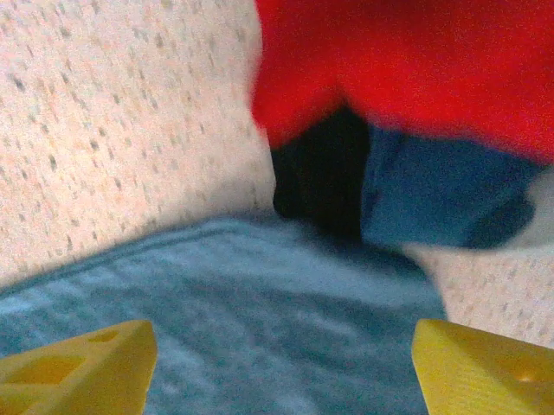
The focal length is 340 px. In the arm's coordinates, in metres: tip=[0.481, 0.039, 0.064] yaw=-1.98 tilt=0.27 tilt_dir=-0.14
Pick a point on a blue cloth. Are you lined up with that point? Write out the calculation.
Blue cloth: at (278, 319)
Spot straight below the gripper: (291, 270)
Error right in the image ≈ -0.006 m
Error up in the image ≈ -0.023 m
Image right, in the arm's axes = (cos(yaw), sin(yaw)) = (cos(-1.98), sin(-1.98)) = (-0.398, -0.917)
Image up, in the arm's axes = (-sin(yaw), cos(yaw)) = (0.917, -0.398)
Move = error right × image right + error up × image up = -0.006 × (-0.398, -0.917) + (-0.023) × (0.917, -0.398) = (-0.019, 0.015) m
Goal = tip + move = (0.481, 0.039) + (-0.019, 0.015) = (0.462, 0.054) m
Length of the move = √((-0.019)² + 0.015²) = 0.024 m
Lined up (within 0.02 m)? 0.024 ≥ 0.02, so no
